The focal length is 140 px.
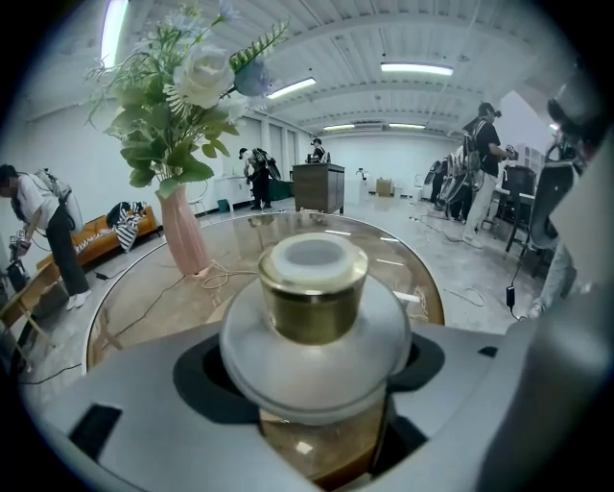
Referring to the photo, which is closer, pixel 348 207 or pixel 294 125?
pixel 348 207

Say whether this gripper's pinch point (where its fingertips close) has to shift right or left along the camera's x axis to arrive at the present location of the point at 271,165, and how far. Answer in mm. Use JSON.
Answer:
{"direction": "left", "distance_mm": 754}

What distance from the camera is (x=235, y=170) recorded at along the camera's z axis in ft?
10.750

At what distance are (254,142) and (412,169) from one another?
5.620 metres

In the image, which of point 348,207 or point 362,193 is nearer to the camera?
point 348,207

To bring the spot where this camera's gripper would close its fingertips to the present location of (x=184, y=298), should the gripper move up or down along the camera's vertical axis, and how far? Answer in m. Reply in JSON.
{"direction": "down", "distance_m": 0.259}

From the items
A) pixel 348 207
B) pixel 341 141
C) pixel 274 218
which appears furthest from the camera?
pixel 341 141

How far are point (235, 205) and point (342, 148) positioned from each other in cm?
475.5

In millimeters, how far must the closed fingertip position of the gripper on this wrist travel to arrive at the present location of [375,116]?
5762

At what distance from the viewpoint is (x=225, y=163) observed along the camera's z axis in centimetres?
300.7

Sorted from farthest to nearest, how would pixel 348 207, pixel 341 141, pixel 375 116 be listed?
1. pixel 341 141
2. pixel 375 116
3. pixel 348 207

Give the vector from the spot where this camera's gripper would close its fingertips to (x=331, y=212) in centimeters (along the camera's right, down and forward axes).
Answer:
(27.9, -48.5, 175.1)

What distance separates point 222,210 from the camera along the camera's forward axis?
2.917 meters

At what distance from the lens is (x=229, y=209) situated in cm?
296.4

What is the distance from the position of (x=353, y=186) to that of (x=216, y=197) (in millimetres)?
3284

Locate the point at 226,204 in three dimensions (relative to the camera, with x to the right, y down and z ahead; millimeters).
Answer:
(-1848, -930, 2924)

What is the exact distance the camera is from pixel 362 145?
4.889 metres

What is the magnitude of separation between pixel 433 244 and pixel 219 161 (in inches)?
165.65

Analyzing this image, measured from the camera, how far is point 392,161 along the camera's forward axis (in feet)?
15.436

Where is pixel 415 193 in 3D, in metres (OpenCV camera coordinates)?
(4.164, -2.044, 4.764)

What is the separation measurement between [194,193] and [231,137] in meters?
1.778

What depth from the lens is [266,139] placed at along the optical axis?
374.9 centimetres

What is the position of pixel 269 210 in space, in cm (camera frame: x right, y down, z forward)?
(-79.3, -68.3, 274.3)

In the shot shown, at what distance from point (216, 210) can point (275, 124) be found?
11.558 feet

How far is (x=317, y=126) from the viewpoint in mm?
4519

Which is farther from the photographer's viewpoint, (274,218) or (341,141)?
(341,141)

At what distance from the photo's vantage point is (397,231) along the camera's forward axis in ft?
5.313
